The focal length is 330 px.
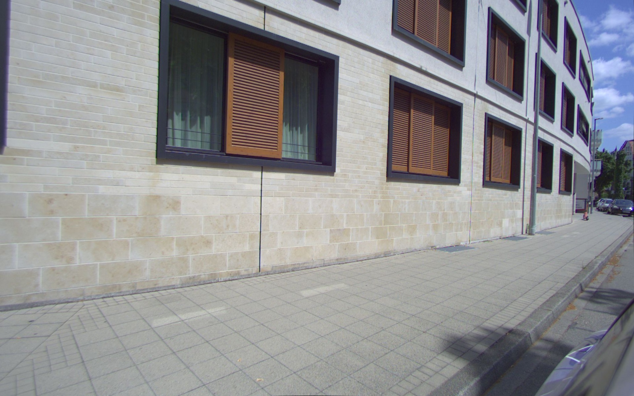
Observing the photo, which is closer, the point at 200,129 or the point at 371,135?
the point at 200,129

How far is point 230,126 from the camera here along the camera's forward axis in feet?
16.6

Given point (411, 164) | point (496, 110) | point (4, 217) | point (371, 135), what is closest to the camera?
point (4, 217)

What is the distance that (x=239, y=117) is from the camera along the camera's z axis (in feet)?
16.8

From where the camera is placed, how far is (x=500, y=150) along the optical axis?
10.8 metres

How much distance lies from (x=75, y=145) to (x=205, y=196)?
5.35 ft

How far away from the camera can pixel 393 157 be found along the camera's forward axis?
7.32 m

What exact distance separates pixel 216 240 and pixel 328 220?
6.84 ft

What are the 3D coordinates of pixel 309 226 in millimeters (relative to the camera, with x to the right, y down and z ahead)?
(-50, 554, 5754)

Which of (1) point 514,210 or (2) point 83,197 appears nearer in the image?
(2) point 83,197

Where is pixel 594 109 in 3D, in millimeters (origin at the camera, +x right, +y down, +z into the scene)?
(21730, -6303, 25258)

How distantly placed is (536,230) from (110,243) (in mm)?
12873

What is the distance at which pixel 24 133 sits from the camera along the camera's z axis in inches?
142

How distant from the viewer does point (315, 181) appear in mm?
5800

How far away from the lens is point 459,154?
8.68m

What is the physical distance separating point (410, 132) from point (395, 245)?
8.37 ft

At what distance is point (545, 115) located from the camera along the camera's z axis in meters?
13.4

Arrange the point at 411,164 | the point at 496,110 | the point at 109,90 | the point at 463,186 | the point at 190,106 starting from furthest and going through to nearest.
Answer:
the point at 496,110
the point at 463,186
the point at 411,164
the point at 190,106
the point at 109,90

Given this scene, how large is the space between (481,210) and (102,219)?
9.27 meters

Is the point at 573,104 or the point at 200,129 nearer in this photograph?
the point at 200,129

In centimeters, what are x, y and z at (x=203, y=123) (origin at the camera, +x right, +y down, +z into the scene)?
(-177, -110, 529)

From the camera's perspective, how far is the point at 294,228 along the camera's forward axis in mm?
5572

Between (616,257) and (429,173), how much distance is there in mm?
5318
